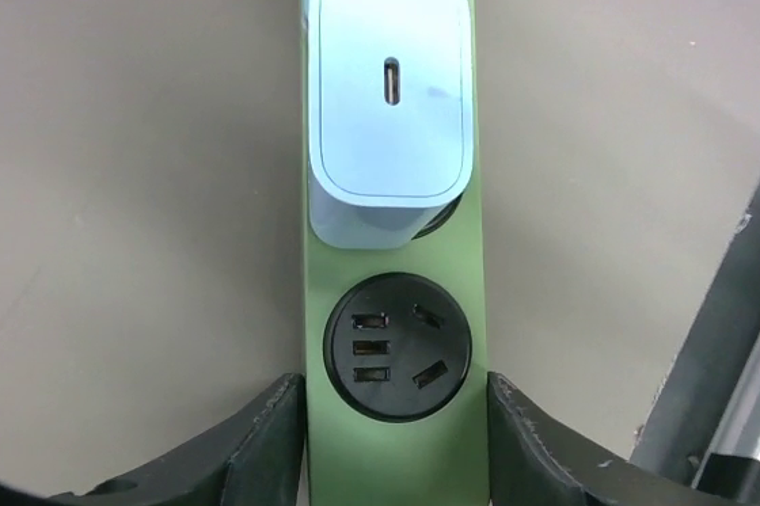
**Question:** Along the viewing direction, how far away is the green socket strip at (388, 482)?
**Answer:** 13cm

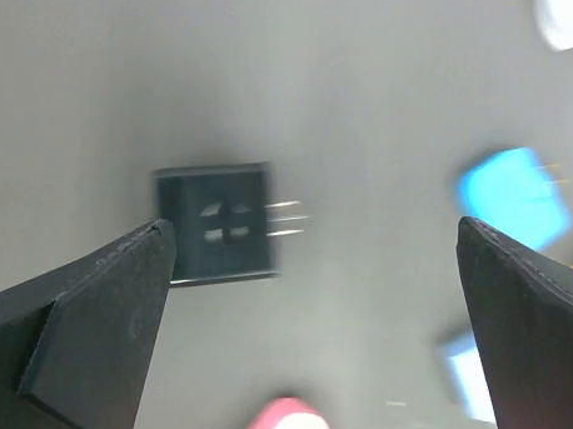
**Question:** Along the viewing direction, how far away is the black cube socket?
**Answer:** 25cm

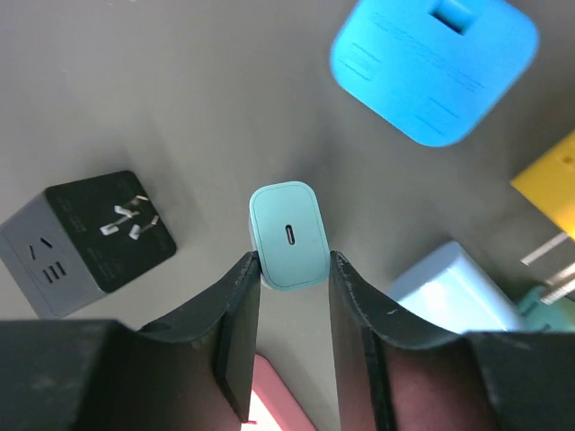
**Question:** Along the viewing direction, how far away is the black cube socket?
**Answer:** 18cm

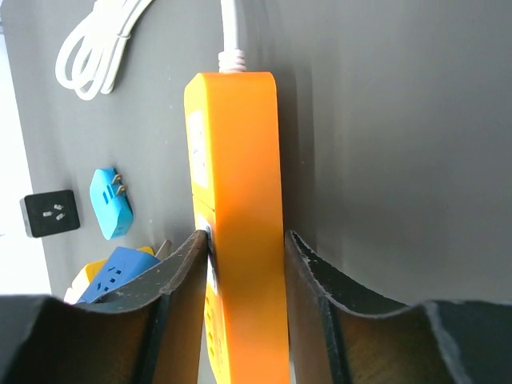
**Question:** Along the viewing direction, how far away is the blue cube socket at (107, 191)?
**Answer:** 31cm

